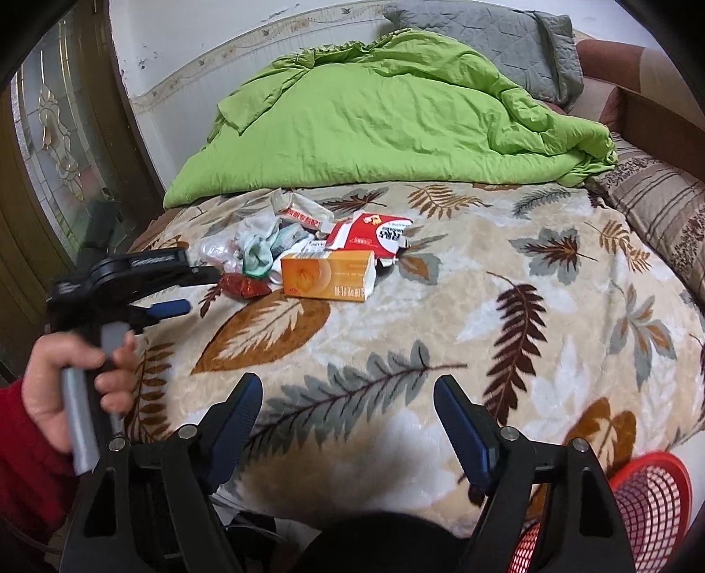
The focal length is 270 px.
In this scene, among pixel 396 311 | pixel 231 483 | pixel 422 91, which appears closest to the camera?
pixel 231 483

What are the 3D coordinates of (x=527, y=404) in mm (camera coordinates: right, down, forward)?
(147, 82, 175)

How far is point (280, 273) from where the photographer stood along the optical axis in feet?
1.07

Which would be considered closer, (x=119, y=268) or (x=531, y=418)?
(x=119, y=268)

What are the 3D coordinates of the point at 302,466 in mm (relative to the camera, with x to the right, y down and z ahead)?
(-37, 128, 186)

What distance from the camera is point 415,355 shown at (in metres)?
0.23

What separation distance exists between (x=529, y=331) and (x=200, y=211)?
73.8cm

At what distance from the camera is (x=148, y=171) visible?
2.859ft

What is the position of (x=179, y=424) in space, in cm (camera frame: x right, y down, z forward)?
(-17.2, 12.3, 21.9)

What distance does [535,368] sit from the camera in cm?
19.3

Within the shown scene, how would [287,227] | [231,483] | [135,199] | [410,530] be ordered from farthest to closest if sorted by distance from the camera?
[135,199], [287,227], [231,483], [410,530]

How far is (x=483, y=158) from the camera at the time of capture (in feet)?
1.54

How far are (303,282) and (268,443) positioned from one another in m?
0.18

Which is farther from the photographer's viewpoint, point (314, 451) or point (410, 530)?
point (314, 451)

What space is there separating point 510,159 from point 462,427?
23.86 inches

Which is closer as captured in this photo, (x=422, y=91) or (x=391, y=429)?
(x=391, y=429)

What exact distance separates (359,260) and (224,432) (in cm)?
23.0

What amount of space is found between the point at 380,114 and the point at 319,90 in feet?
0.61

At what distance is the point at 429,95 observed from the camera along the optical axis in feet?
1.67

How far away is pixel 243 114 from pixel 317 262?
0.61 metres

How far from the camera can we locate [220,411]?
3.27 inches

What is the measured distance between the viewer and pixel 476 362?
0.699 feet

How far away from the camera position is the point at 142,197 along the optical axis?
0.88m
